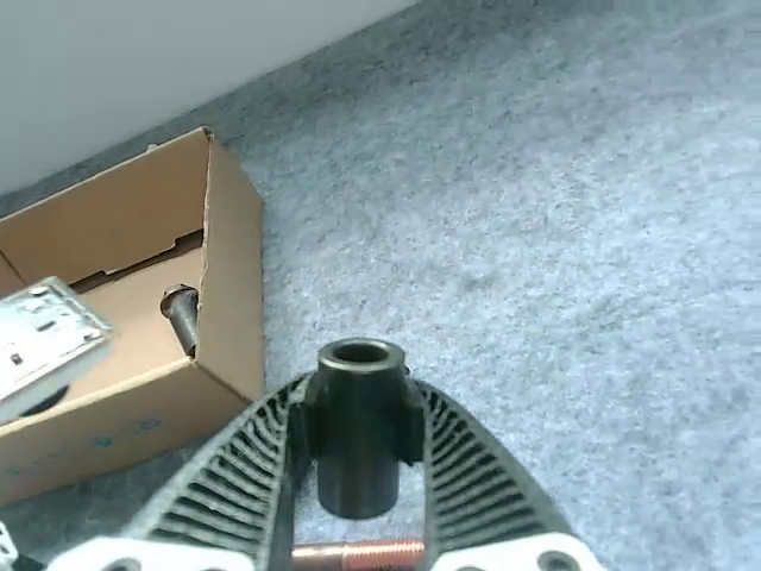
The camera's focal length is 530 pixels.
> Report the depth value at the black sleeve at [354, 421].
around 0.104 metres
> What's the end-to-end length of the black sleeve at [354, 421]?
around 0.037 metres
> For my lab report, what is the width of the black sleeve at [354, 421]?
around 0.023 metres
